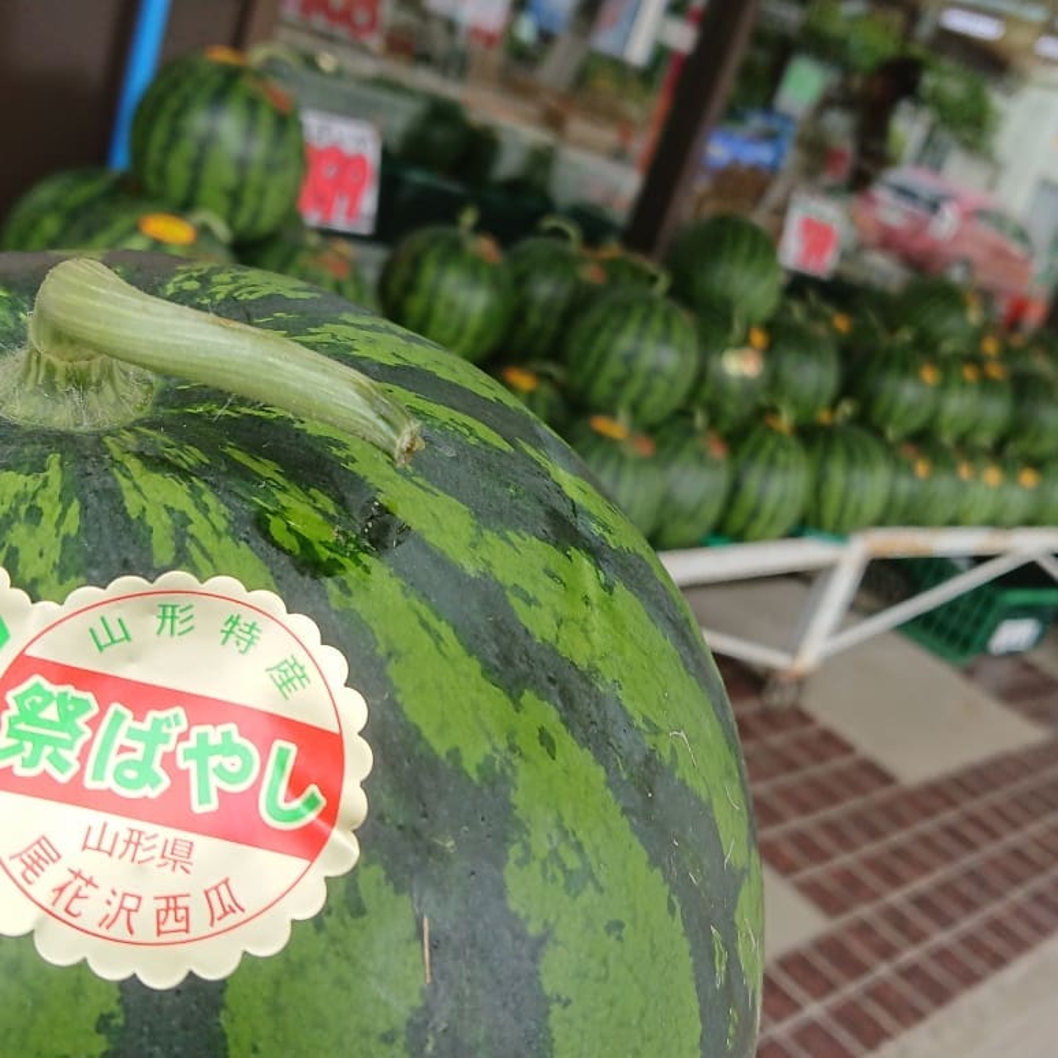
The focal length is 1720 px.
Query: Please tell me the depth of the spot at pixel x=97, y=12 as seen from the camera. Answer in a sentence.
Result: The depth is 2.73 m.
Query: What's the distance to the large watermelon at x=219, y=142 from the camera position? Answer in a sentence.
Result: The depth is 2.38 m.
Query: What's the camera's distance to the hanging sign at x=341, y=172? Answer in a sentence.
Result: The hanging sign at x=341, y=172 sits about 2.95 m away.
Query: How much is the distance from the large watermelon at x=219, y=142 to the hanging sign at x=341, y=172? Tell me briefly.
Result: Straight line: 0.58 m.
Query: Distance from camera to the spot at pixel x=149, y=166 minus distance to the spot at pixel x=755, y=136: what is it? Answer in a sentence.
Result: I'd say -1.99 m.
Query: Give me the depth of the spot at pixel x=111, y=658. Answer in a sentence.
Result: That's 1.27 m.
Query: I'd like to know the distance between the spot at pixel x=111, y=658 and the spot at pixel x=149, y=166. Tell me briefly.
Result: Around 1.30 m, point to point.
